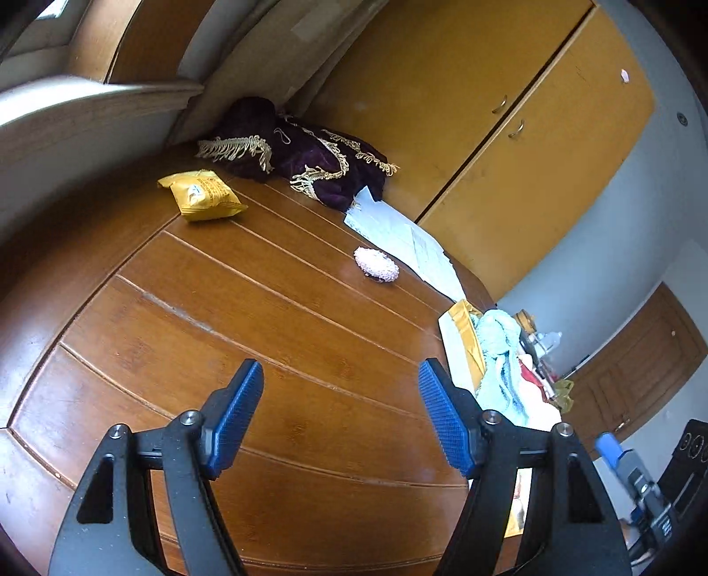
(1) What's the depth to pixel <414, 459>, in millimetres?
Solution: 178 mm
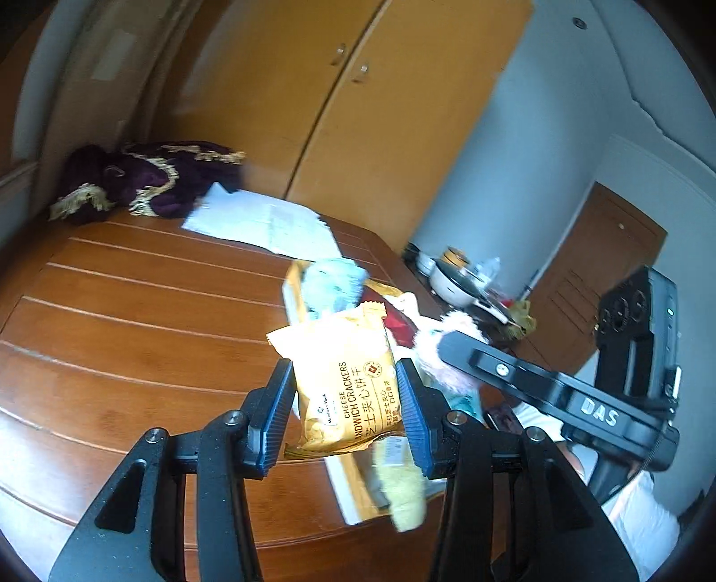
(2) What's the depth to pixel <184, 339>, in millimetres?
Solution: 223 mm
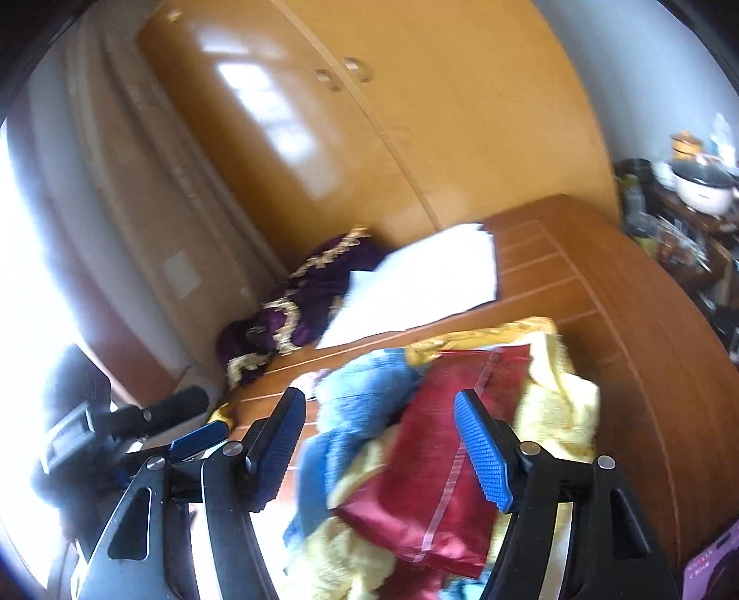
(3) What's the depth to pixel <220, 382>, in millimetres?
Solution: 542 mm
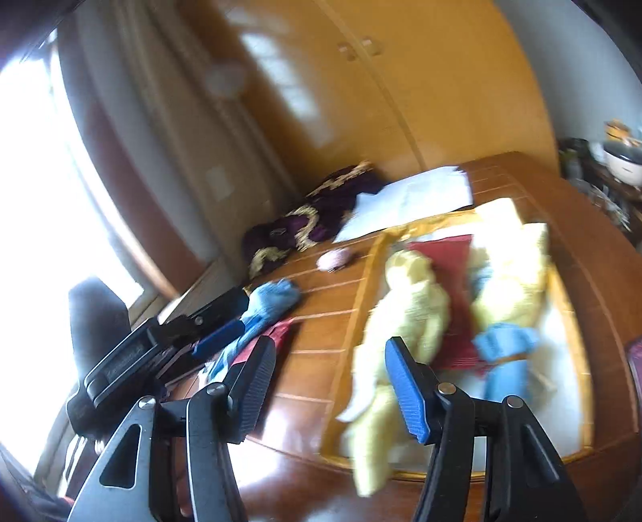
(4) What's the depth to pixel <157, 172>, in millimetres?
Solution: 460 mm
